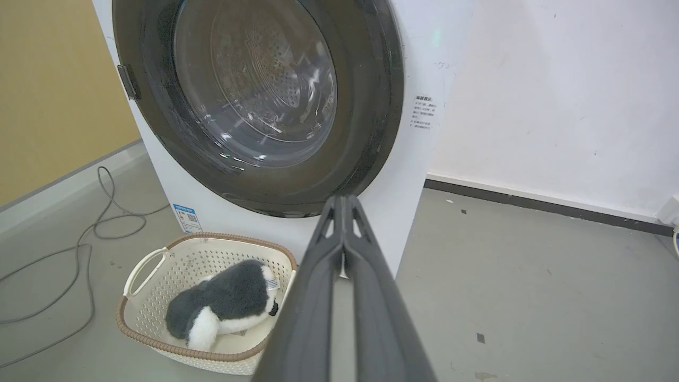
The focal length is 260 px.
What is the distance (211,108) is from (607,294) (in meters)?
1.100

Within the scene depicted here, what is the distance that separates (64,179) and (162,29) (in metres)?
0.888

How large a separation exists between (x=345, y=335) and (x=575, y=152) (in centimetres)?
89.7

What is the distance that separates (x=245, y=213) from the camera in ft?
2.023

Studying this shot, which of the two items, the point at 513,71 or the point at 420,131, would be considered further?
the point at 513,71

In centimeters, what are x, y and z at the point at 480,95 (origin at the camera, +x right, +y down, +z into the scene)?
(44.2, -28.7, 79.4)

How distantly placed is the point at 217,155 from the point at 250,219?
0.600 feet

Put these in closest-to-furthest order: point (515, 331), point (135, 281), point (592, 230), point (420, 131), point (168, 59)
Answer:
point (420, 131), point (168, 59), point (135, 281), point (515, 331), point (592, 230)

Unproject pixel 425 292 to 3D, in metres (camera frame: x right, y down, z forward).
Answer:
(0.229, 0.271, 0.672)

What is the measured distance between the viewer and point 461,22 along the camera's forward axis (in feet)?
0.976

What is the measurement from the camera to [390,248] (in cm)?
54.5

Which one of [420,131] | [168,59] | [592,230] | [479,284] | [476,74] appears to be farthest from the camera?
[592,230]

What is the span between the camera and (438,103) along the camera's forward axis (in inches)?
13.99

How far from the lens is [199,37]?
0.428 meters

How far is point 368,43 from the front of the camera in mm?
297

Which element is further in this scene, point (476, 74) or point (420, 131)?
point (476, 74)

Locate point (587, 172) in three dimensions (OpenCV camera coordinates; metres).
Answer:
(0.829, -0.052, 0.829)

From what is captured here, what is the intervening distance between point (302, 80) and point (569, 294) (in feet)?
2.828

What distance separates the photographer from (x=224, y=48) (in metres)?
0.439

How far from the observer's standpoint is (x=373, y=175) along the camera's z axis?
1.301ft

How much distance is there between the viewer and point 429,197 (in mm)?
996

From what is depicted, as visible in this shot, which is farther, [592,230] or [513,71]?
[592,230]

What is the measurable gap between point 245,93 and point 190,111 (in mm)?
117
